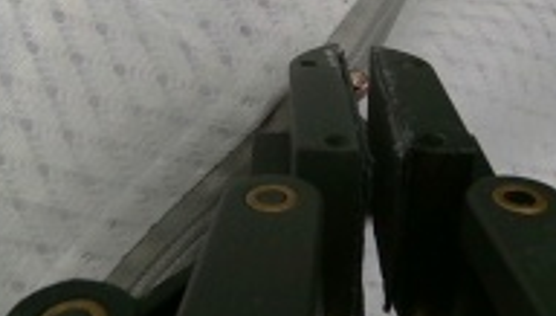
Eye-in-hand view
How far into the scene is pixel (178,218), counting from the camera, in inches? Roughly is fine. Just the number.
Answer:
5
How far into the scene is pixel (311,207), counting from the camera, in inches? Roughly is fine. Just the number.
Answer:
3
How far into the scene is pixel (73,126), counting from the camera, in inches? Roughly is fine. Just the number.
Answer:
4
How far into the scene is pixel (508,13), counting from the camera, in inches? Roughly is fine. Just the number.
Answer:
6
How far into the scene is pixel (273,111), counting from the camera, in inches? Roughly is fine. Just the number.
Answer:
5
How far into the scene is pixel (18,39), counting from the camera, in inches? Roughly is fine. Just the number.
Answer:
4
